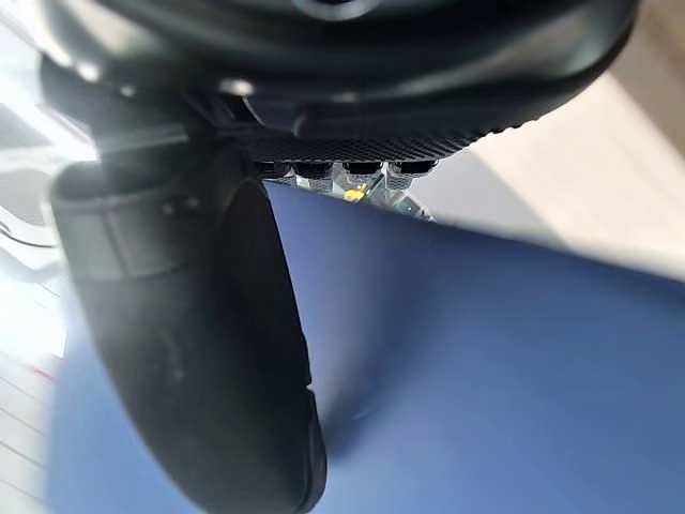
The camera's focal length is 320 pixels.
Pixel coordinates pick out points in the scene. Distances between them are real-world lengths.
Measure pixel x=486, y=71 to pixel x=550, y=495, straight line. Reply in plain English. The distance of pixel x=486, y=71 from pixel x=550, y=495 is about 116 millimetres.
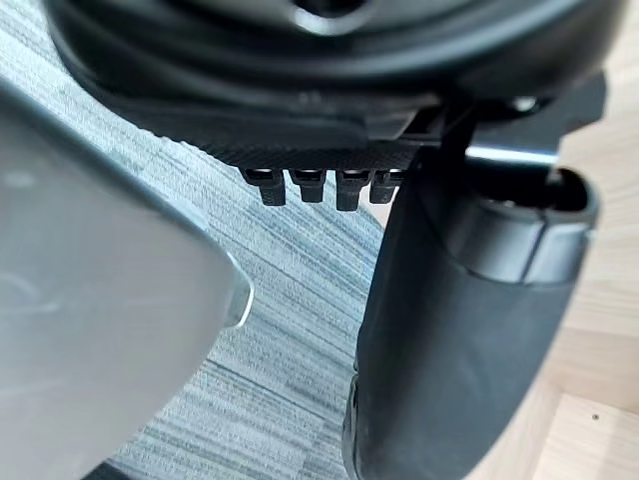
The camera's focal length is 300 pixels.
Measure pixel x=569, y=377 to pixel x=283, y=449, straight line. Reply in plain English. The distance of pixel x=569, y=377 from pixel x=283, y=449 is about 530 millimetres.
